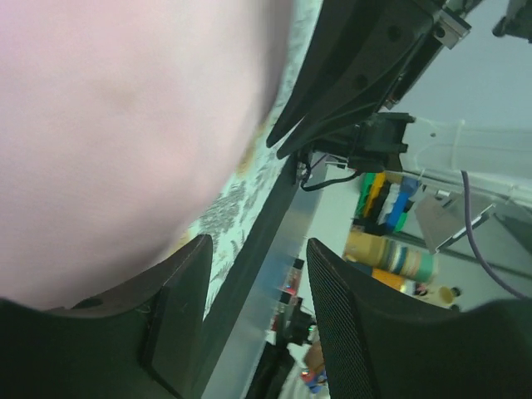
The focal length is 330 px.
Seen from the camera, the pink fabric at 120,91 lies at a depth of 5 in.
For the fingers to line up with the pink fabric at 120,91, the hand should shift 2 in to the left.
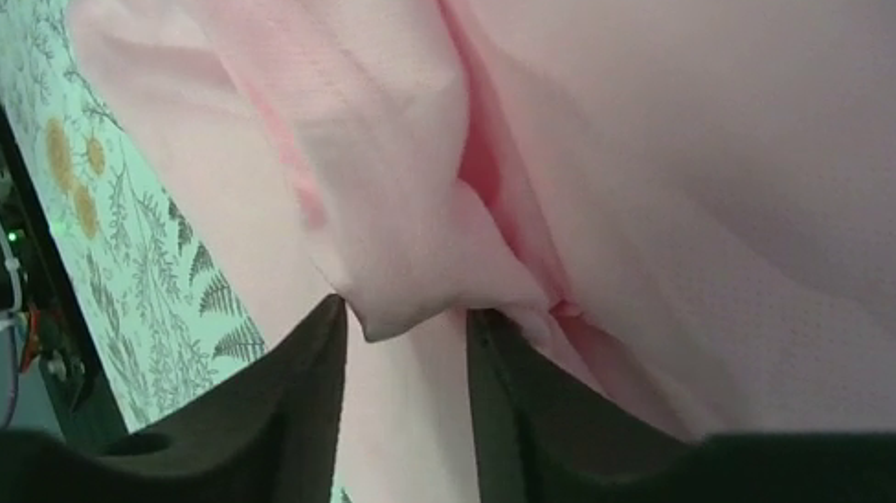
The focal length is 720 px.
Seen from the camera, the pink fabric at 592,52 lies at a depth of 5 in.
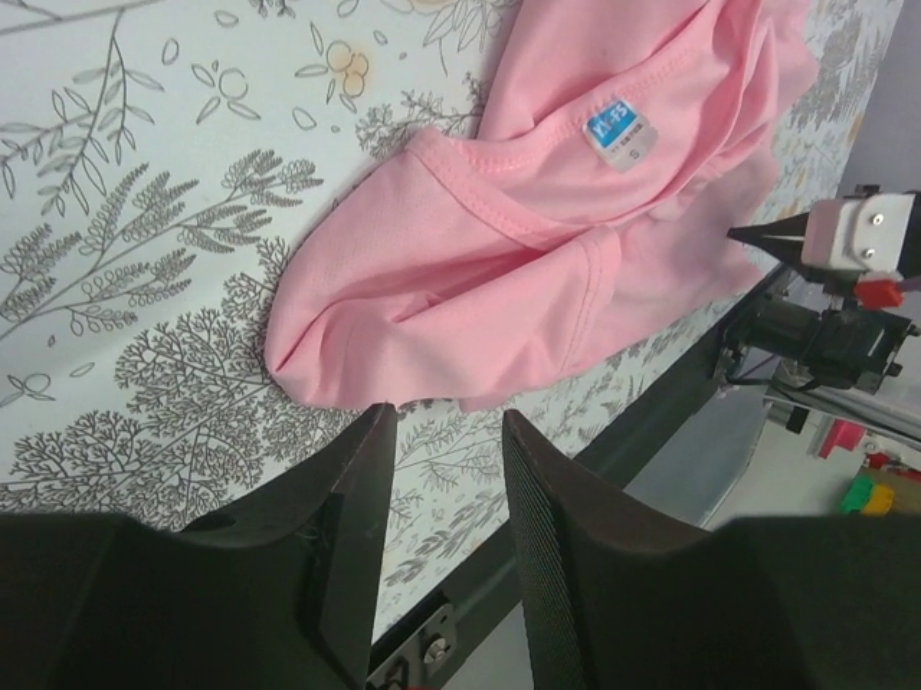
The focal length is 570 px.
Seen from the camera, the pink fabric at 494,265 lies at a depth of 9 in.
